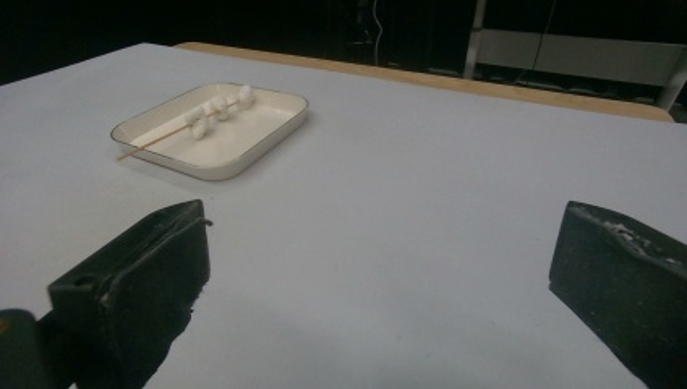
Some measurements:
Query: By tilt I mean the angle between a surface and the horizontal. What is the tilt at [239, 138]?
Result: around 1°
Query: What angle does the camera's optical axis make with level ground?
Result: around 38°
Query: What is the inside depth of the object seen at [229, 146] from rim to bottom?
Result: around 0.017 m
